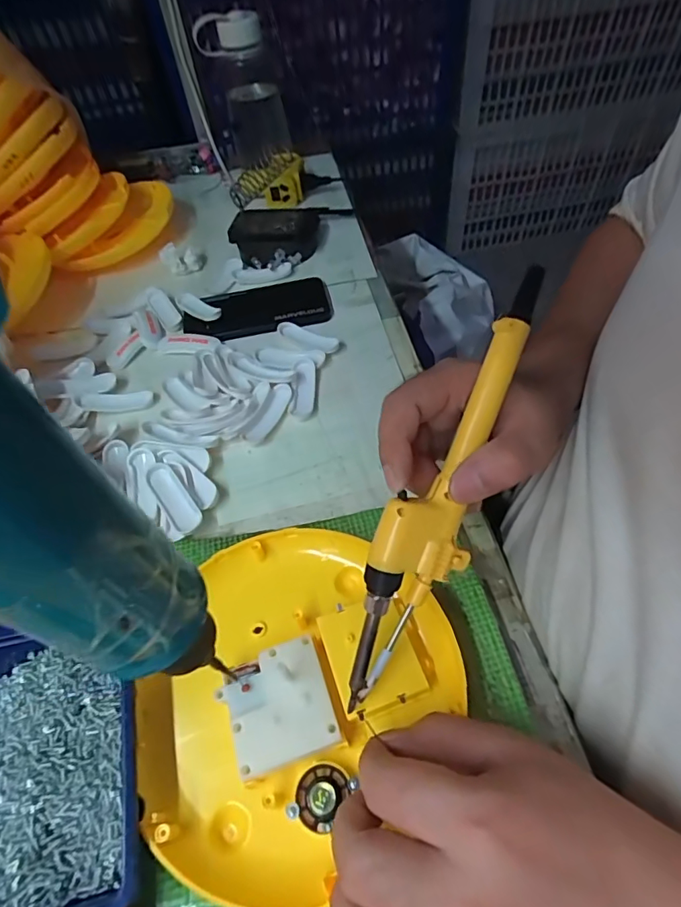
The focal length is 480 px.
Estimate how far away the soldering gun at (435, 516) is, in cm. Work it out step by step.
Opposite edges: (535, 266), (355, 709)
True size ≈ 24.2 cm
Apparent size = √((535 − 355)² + (709 − 266)²) = 478 px
Distance = focal length × true size / apparent size = 480 × 24.2 / 478 = 24.3 cm
